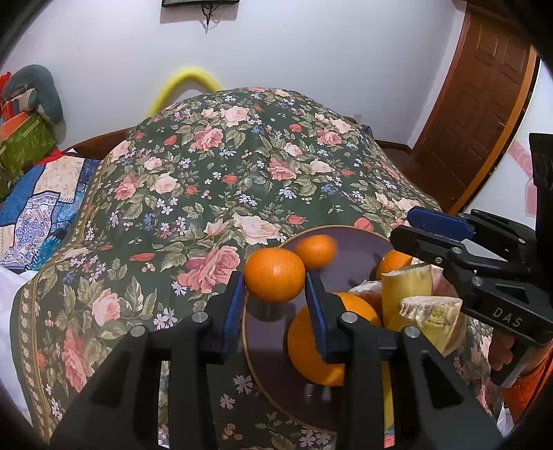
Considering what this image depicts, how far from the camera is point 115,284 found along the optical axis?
5.62 inches

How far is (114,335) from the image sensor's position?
111mm

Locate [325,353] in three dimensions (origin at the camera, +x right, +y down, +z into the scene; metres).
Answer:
(0.017, 0.046, 0.064)

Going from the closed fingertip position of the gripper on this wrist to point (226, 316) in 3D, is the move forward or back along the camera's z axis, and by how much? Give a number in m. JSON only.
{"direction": "back", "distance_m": 0.052}

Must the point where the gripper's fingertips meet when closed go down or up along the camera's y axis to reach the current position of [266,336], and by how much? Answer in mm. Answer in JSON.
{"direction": "down", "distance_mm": 47}

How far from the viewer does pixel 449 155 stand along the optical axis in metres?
1.414

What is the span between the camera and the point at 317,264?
177 mm

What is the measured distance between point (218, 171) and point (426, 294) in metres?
0.308

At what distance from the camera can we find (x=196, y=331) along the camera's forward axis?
6.7cm

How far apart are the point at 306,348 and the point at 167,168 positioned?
324 mm

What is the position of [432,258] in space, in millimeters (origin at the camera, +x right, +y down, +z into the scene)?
(90, 20, 98)

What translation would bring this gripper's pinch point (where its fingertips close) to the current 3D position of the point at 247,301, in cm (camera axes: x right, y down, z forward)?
(-2.2, 2.3, 2.0)

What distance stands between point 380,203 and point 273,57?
1175mm

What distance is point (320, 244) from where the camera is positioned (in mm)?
177

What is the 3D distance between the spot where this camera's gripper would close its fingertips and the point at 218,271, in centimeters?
7.0

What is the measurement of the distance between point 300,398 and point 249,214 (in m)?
0.202

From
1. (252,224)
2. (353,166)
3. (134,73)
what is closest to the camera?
(252,224)

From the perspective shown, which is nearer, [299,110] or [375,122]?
[299,110]

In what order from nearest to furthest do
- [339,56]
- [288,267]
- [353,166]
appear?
1. [288,267]
2. [353,166]
3. [339,56]

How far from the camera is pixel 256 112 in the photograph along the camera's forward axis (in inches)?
15.09

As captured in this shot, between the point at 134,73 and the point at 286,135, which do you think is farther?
the point at 134,73

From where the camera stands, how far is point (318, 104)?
0.497 metres

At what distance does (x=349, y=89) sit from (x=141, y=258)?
163.5cm

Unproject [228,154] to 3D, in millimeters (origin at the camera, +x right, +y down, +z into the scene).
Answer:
(-81, -113, 333)

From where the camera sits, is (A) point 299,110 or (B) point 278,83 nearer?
(A) point 299,110

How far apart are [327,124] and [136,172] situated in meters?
0.417

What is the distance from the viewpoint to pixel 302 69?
1084 mm
